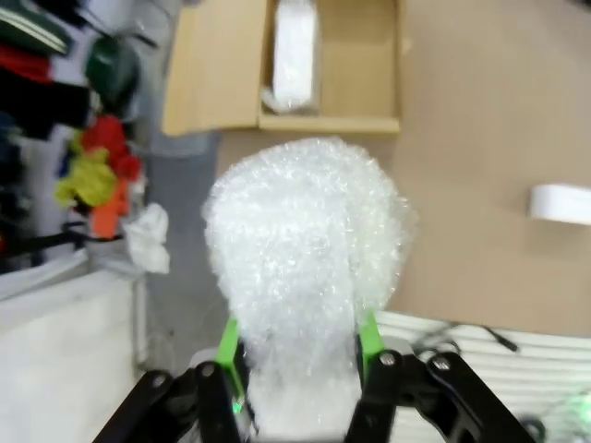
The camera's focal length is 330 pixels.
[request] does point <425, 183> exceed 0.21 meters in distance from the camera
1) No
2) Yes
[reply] 2
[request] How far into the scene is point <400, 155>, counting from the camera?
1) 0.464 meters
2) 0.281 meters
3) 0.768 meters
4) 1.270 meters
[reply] 1
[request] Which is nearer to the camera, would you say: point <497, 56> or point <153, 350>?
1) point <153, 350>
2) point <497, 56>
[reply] 2
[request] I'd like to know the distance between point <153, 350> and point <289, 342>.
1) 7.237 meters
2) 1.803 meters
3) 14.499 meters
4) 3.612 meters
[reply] 2
